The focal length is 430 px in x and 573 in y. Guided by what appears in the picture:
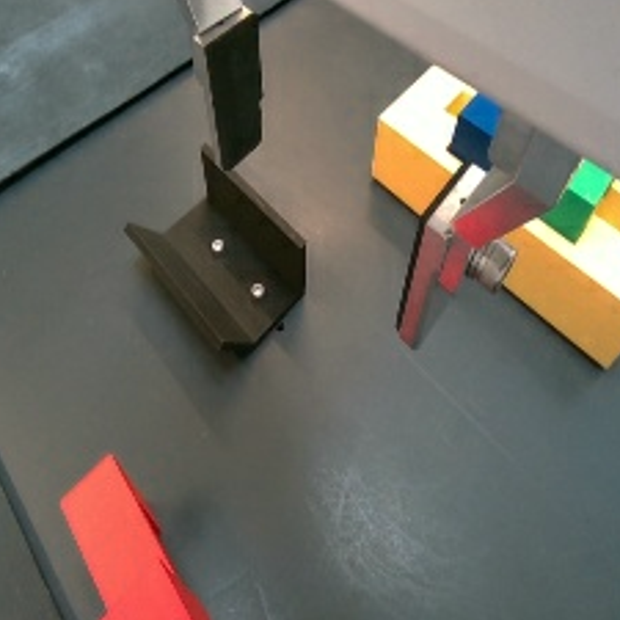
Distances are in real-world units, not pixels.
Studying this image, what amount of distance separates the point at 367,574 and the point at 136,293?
0.797ft

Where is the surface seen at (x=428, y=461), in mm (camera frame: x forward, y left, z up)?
(302, -83, -79)

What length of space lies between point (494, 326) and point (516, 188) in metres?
0.279

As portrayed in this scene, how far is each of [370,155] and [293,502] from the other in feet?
0.884

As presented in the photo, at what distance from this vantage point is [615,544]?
0.282m

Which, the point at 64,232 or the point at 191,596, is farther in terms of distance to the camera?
the point at 64,232

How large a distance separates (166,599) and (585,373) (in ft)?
1.051

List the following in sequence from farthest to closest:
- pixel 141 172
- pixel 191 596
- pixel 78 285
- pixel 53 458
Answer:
1. pixel 141 172
2. pixel 78 285
3. pixel 53 458
4. pixel 191 596

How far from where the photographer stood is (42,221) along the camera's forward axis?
388 mm

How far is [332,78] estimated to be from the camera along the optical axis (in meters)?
0.490

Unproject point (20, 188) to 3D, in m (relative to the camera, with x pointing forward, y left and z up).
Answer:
(0.406, 0.282, 0.089)

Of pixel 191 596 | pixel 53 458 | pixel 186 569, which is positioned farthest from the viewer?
pixel 53 458

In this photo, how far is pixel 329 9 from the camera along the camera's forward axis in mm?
555

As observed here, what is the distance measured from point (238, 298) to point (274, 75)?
242 mm

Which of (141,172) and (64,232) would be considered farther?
(141,172)

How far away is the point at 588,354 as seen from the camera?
1.101 ft

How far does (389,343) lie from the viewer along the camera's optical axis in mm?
342

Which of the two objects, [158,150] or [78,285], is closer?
[78,285]

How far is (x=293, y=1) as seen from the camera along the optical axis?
1.845 ft

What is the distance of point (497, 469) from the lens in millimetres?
301

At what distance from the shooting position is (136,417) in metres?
0.309

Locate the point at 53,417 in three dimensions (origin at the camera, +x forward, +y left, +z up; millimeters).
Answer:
(307, 188, -59)

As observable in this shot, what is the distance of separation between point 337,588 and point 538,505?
14.2cm
